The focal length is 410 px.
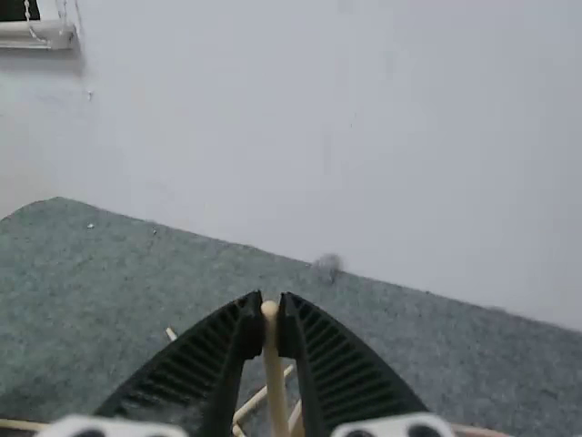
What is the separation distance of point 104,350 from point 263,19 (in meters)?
0.357

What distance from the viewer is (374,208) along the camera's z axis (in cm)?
46.0

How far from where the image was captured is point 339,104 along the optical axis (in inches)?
16.54

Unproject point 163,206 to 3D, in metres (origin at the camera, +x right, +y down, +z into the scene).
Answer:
(-0.175, -0.012, 0.582)

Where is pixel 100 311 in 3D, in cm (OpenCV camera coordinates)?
(-19.8, 10.3, 44.1)

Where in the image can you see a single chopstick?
(274, 365)

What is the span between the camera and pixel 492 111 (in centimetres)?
36.9

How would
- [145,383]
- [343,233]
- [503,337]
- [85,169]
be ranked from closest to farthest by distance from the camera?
[145,383] < [503,337] < [343,233] < [85,169]

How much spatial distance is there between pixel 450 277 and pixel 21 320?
1.526ft

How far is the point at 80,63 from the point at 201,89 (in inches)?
6.74

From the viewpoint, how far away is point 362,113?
1.363 feet

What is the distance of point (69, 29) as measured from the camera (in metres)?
0.492

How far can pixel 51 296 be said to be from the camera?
1.531ft

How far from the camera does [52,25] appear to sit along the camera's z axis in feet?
1.609

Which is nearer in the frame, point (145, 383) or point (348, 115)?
point (145, 383)

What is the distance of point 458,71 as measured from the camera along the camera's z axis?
36.7cm

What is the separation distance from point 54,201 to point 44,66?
0.215 m

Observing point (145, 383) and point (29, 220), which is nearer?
point (145, 383)
